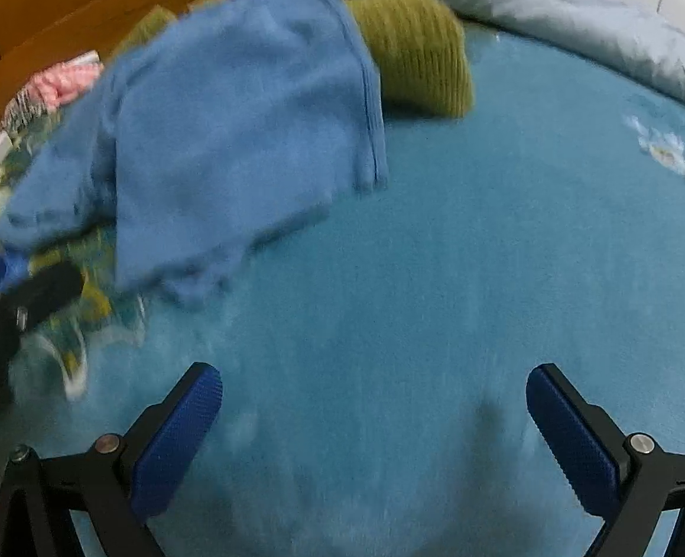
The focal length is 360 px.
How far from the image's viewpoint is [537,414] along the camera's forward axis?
96 millimetres

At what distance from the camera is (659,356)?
0.116m

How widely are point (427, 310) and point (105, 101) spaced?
0.191 meters

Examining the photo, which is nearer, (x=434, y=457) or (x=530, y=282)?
(x=434, y=457)

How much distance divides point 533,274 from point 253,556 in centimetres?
16.2

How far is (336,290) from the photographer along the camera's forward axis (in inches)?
5.95

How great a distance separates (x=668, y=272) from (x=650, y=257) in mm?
15

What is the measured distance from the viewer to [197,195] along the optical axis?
0.501 feet

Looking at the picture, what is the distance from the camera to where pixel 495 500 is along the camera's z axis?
97 millimetres

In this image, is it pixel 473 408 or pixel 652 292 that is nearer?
pixel 473 408

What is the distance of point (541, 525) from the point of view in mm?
88

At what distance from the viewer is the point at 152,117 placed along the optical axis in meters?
0.146

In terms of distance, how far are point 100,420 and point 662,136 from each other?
474 mm

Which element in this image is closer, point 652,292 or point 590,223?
point 652,292

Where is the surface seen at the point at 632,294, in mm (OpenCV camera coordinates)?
(143, 10, 139)

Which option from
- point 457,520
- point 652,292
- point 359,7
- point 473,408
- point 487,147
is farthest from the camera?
point 487,147

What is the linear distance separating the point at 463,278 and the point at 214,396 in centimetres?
11.0

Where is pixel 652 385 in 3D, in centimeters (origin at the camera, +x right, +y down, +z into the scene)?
(13.2, 4.9, 10.9)

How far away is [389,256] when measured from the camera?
0.527ft

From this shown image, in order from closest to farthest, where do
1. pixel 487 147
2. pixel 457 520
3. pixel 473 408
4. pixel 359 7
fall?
pixel 457 520
pixel 473 408
pixel 359 7
pixel 487 147

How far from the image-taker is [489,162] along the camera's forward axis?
0.661ft

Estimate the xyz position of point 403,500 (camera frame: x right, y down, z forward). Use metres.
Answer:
(0.018, 0.072, 0.101)
